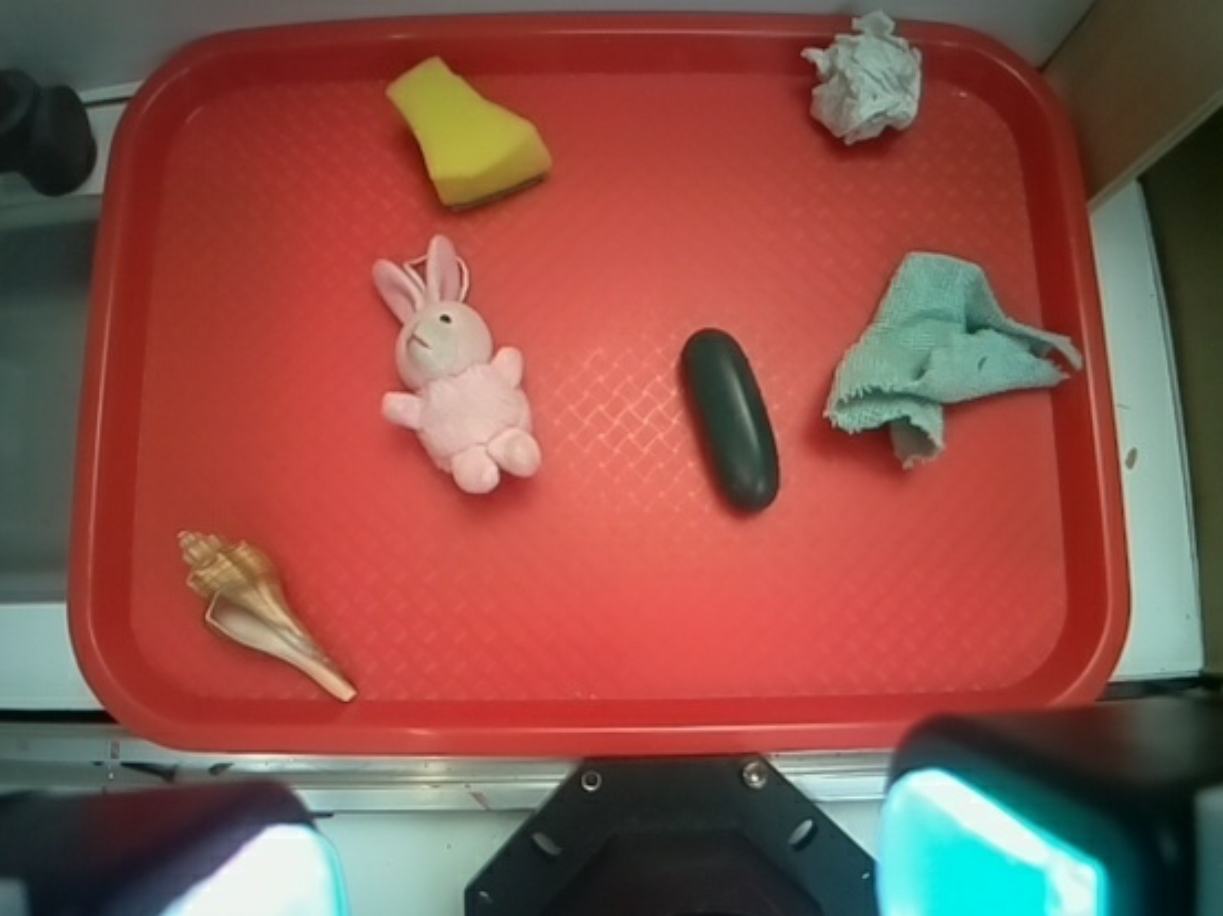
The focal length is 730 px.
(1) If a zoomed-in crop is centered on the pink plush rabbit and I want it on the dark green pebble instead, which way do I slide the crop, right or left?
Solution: right
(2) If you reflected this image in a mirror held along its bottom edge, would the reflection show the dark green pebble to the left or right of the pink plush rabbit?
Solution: right
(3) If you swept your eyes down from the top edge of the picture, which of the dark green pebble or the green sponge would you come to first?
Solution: the green sponge
